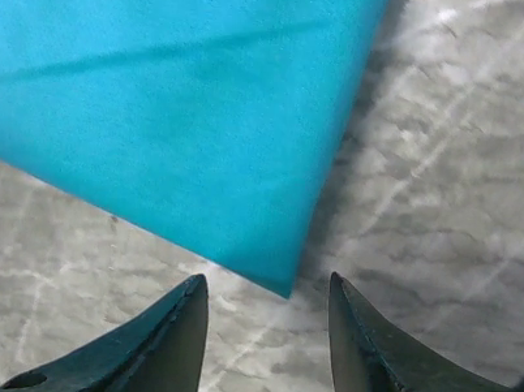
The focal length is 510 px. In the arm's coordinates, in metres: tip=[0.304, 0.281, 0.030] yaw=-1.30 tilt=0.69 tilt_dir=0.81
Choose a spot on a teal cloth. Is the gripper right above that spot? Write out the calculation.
Teal cloth: pixel (159, 64)
Where the gripper would land: (271, 284)
Offset right in the image ≈ -0.028 m
Offset up in the image ≈ 0.062 m
Image right, in the arm's axes = (cos(yaw), sin(yaw)) = (cos(-1.30), sin(-1.30)) = (0.267, -0.964)
Image up, in the arm's axes = (-sin(yaw), cos(yaw)) = (0.964, 0.267)
Move = offset right × image right + offset up × image up = -0.028 × (0.267, -0.964) + 0.062 × (0.964, 0.267) = (0.052, 0.044) m
Goal = tip + move = (0.304, 0.281) + (0.052, 0.044) = (0.356, 0.325) m
Distance to move = √(0.052² + 0.044²) = 0.068 m
Lined up (within 0.02 m)? 0.068 ≥ 0.02, so no
